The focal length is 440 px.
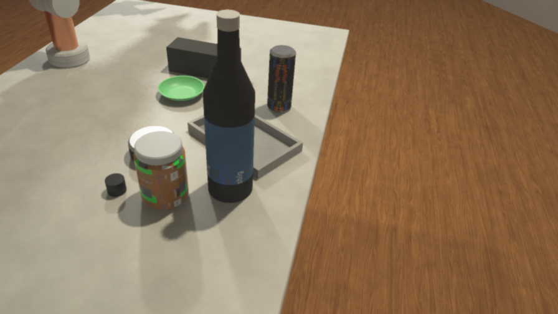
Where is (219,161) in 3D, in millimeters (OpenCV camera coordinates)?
(-90, 6, 668)

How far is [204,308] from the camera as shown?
569 mm

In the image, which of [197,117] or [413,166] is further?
[413,166]

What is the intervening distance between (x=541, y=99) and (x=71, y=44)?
95.53 inches

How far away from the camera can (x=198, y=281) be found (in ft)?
1.97

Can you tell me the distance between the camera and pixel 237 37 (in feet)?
1.89

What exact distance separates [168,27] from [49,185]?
2.215 ft

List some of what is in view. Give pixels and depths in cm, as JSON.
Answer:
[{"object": "bottle", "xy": [229, 117], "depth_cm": 61.7}, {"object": "jar", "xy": [161, 169], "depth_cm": 64.3}, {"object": "bowl", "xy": [180, 88], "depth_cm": 99.0}, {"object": "cap", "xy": [115, 185], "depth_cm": 70.1}]

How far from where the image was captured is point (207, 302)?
576 mm

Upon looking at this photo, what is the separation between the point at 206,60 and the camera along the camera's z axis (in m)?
1.01

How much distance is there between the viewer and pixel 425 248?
1.56 m

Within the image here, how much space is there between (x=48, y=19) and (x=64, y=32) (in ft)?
0.13

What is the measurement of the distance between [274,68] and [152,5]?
0.70 meters

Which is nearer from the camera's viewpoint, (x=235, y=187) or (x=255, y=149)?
(x=235, y=187)

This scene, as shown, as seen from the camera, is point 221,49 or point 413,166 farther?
point 413,166

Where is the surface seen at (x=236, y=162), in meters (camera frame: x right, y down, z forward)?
(-0.065, 0.008, 0.670)

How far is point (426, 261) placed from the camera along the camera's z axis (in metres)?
1.51

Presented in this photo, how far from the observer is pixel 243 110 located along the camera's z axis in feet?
2.03
